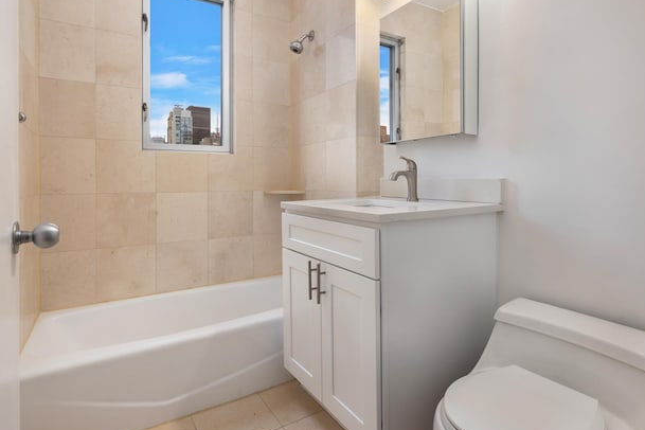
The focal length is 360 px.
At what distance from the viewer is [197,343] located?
1.65 metres

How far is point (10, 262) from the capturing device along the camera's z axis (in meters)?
0.66

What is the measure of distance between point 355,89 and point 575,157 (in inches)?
45.0

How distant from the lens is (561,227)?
125cm

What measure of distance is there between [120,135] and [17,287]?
1.60 meters

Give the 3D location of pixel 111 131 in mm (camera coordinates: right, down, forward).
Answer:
(-1224, -483, 2088)

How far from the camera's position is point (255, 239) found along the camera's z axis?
261 centimetres

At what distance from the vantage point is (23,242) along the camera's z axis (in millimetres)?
676

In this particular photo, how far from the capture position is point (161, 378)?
158cm

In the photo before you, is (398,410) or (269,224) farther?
(269,224)

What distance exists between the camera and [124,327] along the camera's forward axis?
81.9 inches

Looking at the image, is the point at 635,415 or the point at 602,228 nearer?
the point at 635,415

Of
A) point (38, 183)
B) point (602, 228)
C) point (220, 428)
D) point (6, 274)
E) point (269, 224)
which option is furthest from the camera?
point (269, 224)

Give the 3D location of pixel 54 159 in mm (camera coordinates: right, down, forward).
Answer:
(-1446, -300, 1940)

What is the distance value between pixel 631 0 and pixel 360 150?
1.21 m

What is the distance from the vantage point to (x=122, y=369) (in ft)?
4.91

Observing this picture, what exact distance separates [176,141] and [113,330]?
3.95 ft

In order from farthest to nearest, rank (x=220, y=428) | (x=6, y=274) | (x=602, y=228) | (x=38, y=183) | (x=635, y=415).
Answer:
(x=38, y=183) > (x=220, y=428) > (x=602, y=228) > (x=635, y=415) > (x=6, y=274)

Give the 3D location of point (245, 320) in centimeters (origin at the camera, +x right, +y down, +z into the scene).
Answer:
(-39, 53, 181)

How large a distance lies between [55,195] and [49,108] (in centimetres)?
46

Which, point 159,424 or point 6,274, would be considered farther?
point 159,424

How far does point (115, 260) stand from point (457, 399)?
200 cm

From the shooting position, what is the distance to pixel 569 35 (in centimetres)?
120
